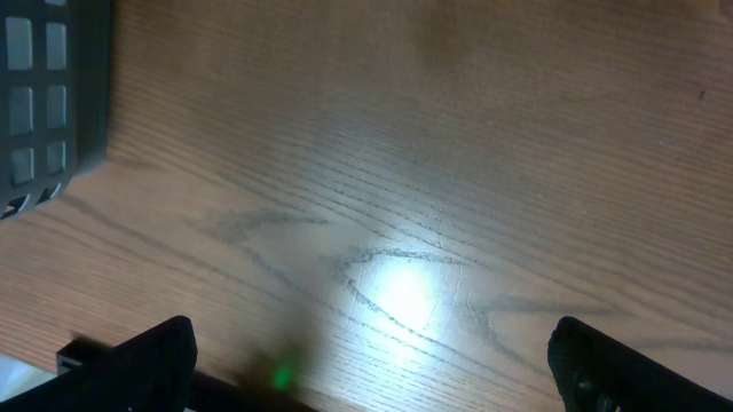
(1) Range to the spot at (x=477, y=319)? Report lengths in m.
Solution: Depth: 0.285 m.
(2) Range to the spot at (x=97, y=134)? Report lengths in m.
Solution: Depth: 0.284 m.
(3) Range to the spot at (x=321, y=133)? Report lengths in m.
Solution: Depth: 0.264 m.
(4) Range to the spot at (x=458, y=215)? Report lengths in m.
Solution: Depth: 0.263 m.
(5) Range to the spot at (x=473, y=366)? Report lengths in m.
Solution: Depth: 0.298 m.
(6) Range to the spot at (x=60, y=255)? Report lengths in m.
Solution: Depth: 0.347 m.
